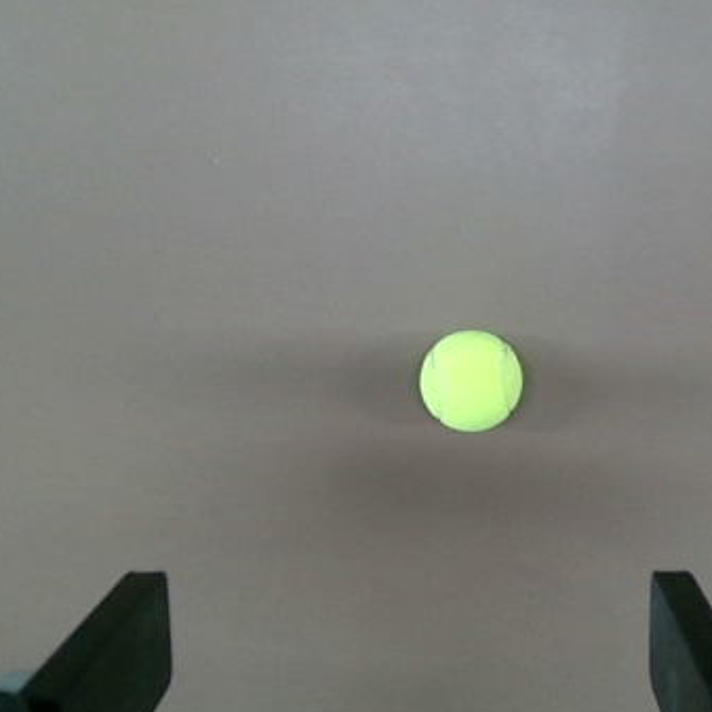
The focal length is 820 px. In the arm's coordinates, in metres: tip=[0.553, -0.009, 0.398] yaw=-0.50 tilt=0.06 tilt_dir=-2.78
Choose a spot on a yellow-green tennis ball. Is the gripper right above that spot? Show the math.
Yellow-green tennis ball: pixel (472, 371)
Where the gripper would land: (472, 290)
Gap right in the image: about 0.001 m
Gap up in the image: about -0.044 m
Image right, in the arm's axes = (cos(yaw), sin(yaw)) = (cos(-0.50), sin(-0.50)) = (0.878, -0.479)
Image up, in the arm's axes = (-sin(yaw), cos(yaw)) = (0.479, 0.878)
Move = gap right * image right + gap up * image up = 0.001 * (0.878, -0.479) + (-0.044) * (0.479, 0.878) = (-0.020, -0.039) m
Goal = tip + move = (0.553, -0.009) + (-0.020, -0.039) = (0.533, -0.048) m
Distance to move = sqrt((-0.020)^2 + (-0.039)^2) = 0.044 m
Lined up (within 0.02 m)? 0.044 >= 0.02, so no
